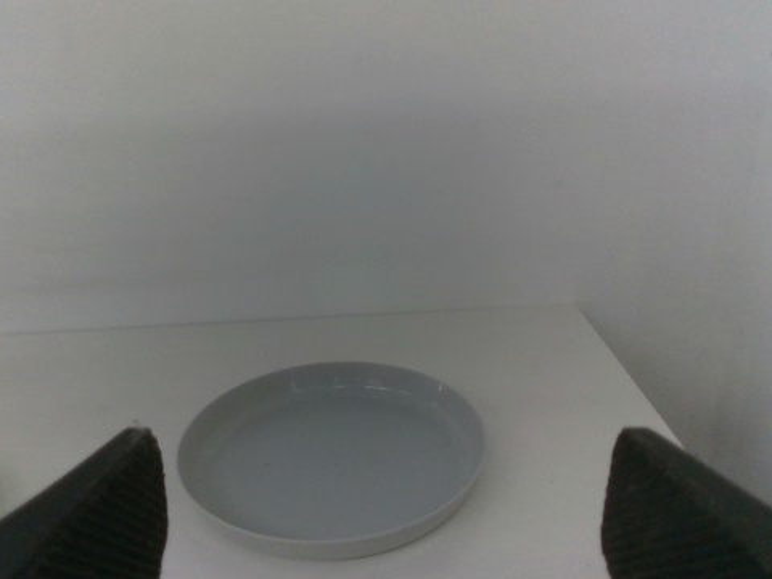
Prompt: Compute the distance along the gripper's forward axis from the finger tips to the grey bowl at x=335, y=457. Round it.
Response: 0.29 meters.

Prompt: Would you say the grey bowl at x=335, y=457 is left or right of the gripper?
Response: Left.

